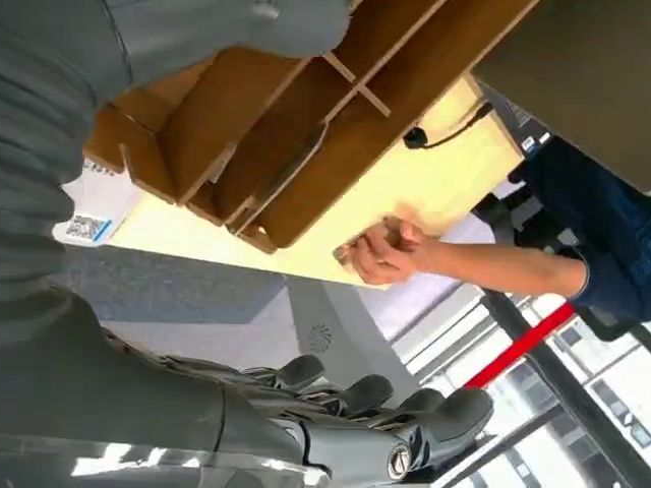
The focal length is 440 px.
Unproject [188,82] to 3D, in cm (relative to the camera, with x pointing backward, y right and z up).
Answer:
(-24.7, -7.3, 8.7)

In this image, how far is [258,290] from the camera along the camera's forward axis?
2105 millimetres

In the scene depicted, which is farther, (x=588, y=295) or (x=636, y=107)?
(x=588, y=295)

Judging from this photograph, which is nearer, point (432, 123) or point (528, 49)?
point (528, 49)

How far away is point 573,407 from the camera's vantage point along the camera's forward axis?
281.9cm

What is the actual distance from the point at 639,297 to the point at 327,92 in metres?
0.729

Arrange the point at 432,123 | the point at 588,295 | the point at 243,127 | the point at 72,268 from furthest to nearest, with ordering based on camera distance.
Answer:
1. the point at 72,268
2. the point at 588,295
3. the point at 432,123
4. the point at 243,127

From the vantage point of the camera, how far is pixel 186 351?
224.1 centimetres

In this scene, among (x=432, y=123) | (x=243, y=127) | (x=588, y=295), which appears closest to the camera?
(x=243, y=127)

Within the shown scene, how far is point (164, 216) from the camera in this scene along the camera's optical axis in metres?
0.385

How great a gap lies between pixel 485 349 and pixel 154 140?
4122mm

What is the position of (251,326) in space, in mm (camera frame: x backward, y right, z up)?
(-2363, -382, -438)

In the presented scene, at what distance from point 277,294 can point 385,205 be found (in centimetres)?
173.0

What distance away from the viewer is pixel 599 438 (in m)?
2.674

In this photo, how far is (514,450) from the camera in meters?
3.320

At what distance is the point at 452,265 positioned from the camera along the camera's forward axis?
62.8 centimetres

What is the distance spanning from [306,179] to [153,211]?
178mm

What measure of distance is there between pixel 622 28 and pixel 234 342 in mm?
2346

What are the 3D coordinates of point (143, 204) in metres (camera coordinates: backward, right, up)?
(-0.364, -0.143, 0.031)

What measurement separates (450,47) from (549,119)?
0.415 feet

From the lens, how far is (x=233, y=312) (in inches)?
85.25

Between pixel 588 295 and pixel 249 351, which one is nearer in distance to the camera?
pixel 588 295

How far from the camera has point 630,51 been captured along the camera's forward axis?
0.256 m
